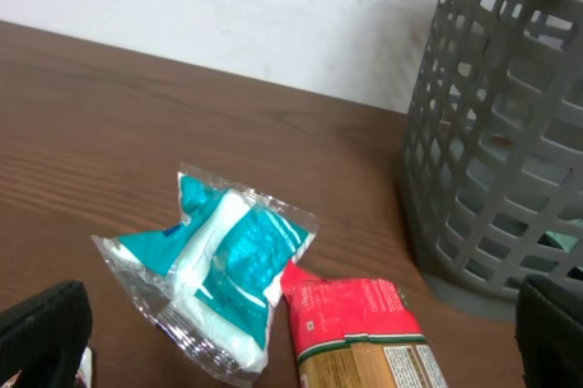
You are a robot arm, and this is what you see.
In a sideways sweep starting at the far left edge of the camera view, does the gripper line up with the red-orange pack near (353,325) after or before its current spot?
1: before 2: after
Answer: 2: after
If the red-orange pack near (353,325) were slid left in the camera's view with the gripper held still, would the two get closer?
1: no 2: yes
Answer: 2: yes
